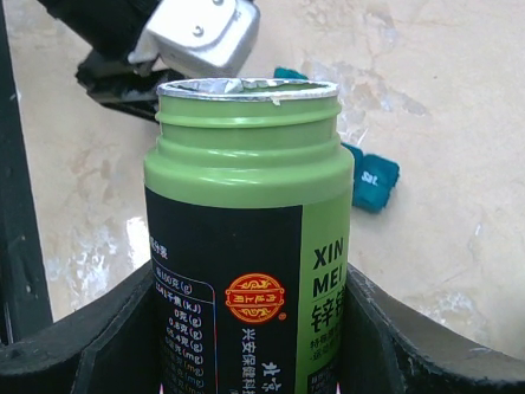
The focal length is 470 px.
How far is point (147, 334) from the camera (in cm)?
11.1
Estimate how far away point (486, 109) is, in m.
0.381
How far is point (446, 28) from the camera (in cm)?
41.7
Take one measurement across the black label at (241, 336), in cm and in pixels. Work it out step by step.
Real size ≈ 3.2 cm
Edges: (162, 334), (296, 339)
Size in the image = √((296 - 162)² + (339 - 334)²) = 134 px
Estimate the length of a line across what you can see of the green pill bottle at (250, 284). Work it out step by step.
Real size ≈ 4.4 cm
Edges: (155, 284), (344, 284)
Size in the image = 344 - 155 = 189 px
